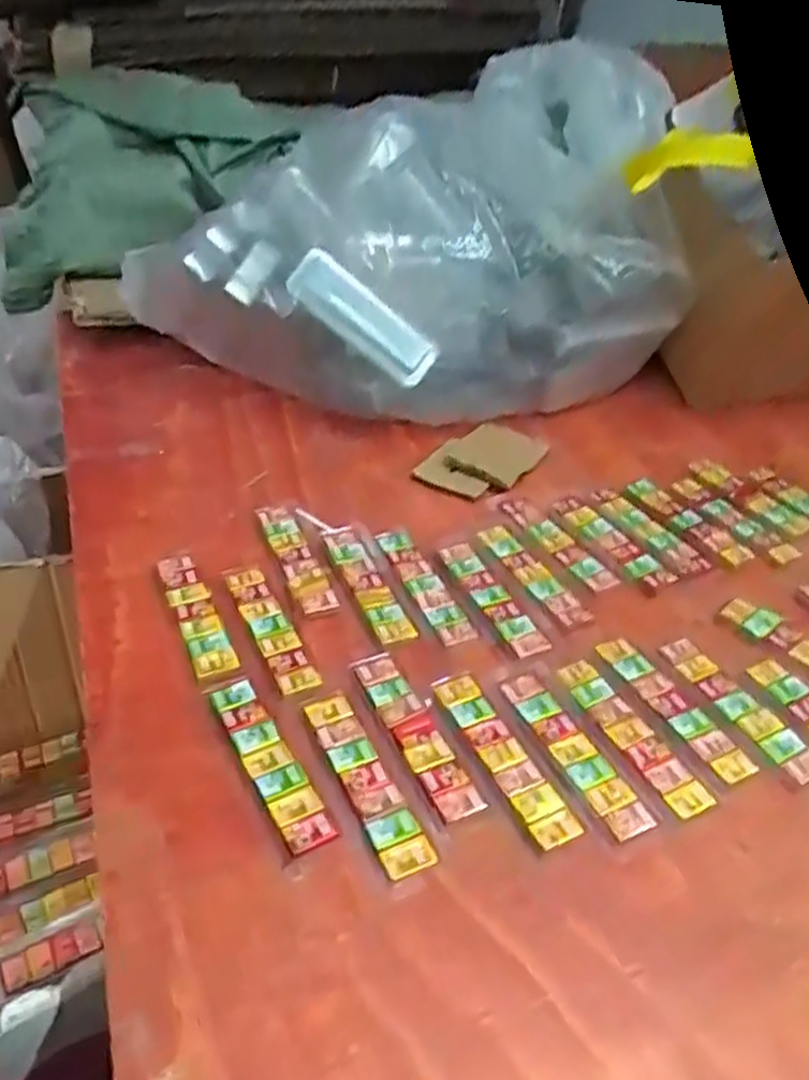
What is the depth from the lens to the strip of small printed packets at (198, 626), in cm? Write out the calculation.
Edges: (174, 556), (221, 679)
Physical span across the view: about 8.6 cm
Span in the image = sqrt((221 - 174)^2 + (679 - 556)^2) = 132 px
Focal length: about 830 px
Distance from the camera = focal length * physical span / span in the image = 830 * 8.6 / 132 = 54.1 cm
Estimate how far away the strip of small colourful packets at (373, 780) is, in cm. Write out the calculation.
Edges: (324, 696), (416, 873)
Physical span across the view: about 10.6 cm
Span in the image = sqrt((416 - 324)^2 + (873 - 696)^2) = 199 px
Distance from the camera = focal length * physical span / span in the image = 830 * 10.6 / 199 = 44.2 cm
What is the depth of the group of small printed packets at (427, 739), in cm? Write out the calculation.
Edges: (369, 658), (467, 818)
Physical span across the view: about 10.7 cm
Span in the image = sqrt((467 - 369)^2 + (818 - 658)^2) = 188 px
Distance from the camera = focal length * physical span / span in the image = 830 * 10.7 / 188 = 47.2 cm
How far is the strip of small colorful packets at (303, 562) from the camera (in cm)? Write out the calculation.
Edges: (273, 508), (323, 614)
Physical span across the view: about 8.3 cm
Span in the image = sqrt((323 - 273)^2 + (614 - 508)^2) = 117 px
Distance from the camera = focal length * physical span / span in the image = 830 * 8.3 / 117 = 58.9 cm
